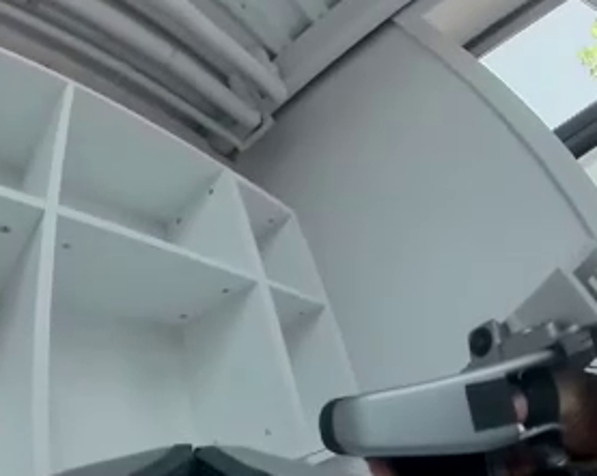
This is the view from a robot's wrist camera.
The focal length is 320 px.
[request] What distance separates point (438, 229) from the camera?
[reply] 1114 millimeters.
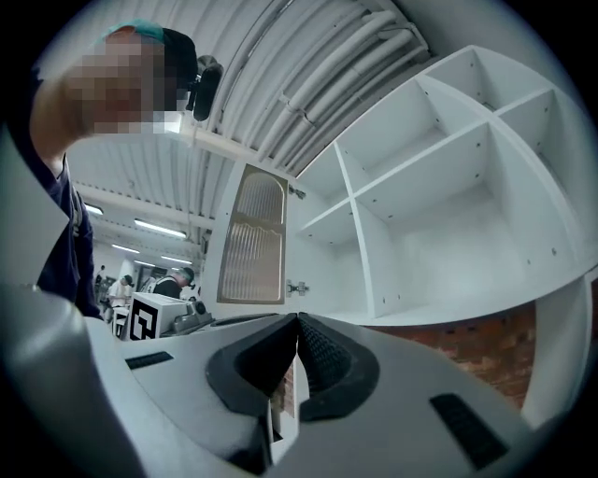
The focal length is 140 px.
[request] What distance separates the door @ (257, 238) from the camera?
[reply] 478 millimeters.
